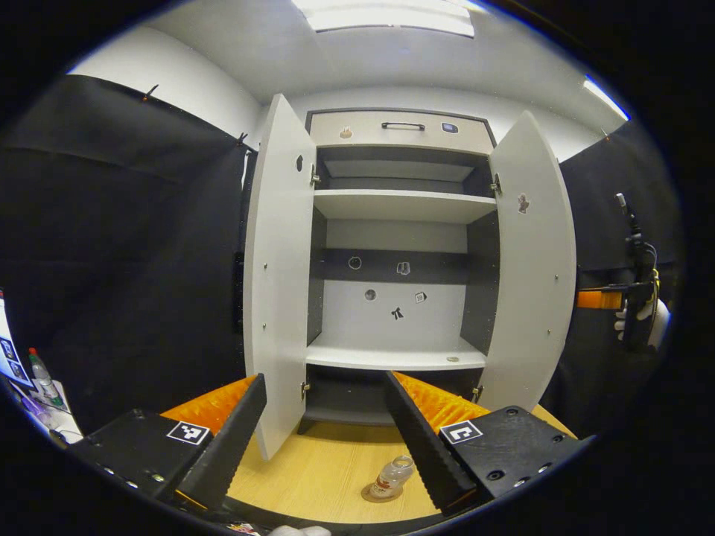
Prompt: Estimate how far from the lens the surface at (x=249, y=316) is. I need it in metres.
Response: 0.288m, roughly.

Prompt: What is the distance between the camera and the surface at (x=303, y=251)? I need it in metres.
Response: 0.482m or so.

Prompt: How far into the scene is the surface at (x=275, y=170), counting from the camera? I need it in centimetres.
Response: I'd say 32.4cm.

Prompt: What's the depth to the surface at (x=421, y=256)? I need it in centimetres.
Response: Roughly 76.1cm.

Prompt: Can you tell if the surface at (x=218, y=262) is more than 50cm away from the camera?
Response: Yes

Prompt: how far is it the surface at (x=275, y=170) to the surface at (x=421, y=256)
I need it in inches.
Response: The distance is about 22.1in.

